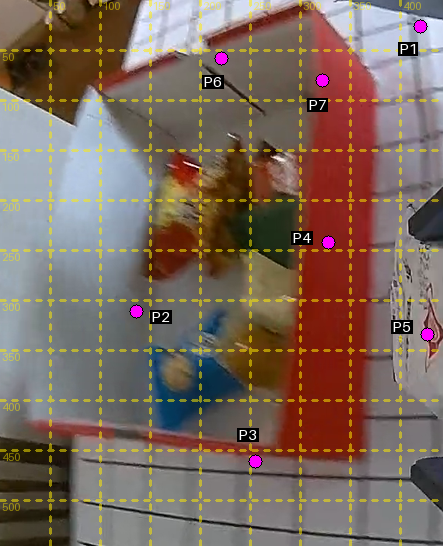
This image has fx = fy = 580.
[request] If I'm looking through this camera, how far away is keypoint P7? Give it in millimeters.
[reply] Around 328 millimetres
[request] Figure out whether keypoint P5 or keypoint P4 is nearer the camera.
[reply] Keypoint P5
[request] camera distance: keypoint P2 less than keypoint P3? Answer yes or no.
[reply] No
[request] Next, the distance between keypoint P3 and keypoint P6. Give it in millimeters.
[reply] Around 294 millimetres
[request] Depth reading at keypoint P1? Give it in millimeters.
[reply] Around 415 millimetres
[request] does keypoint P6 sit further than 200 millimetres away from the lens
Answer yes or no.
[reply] Yes
